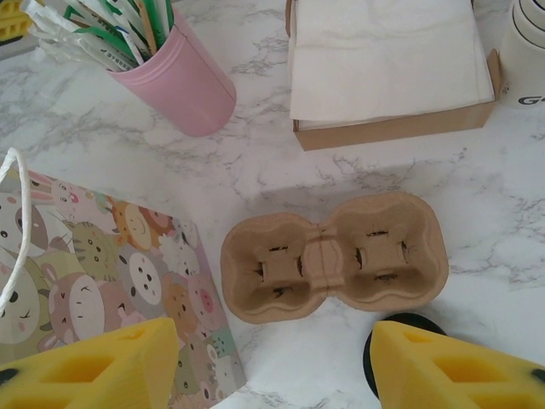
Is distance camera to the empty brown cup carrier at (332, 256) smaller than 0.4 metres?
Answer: Yes.
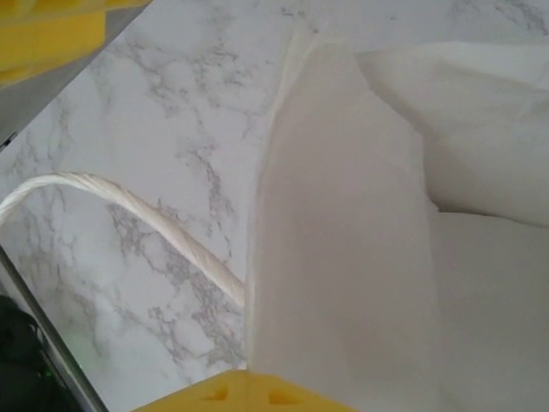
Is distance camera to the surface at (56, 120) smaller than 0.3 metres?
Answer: No.
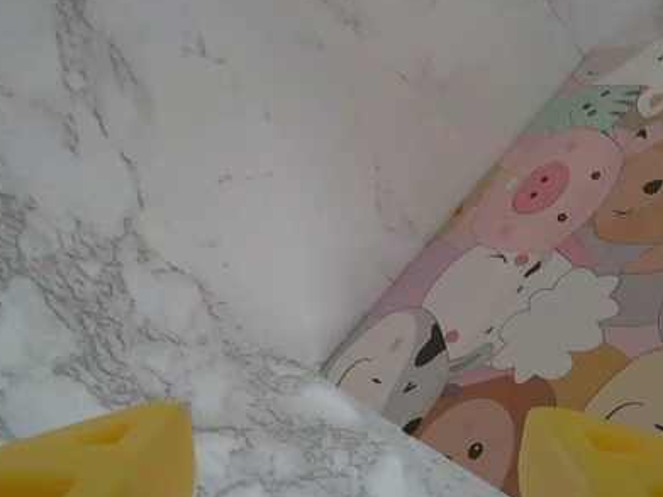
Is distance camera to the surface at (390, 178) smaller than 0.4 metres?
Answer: Yes.
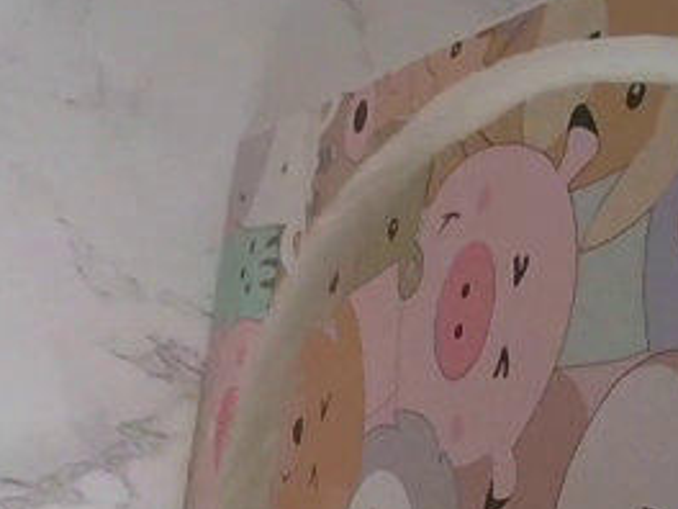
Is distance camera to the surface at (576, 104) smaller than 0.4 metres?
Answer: Yes.
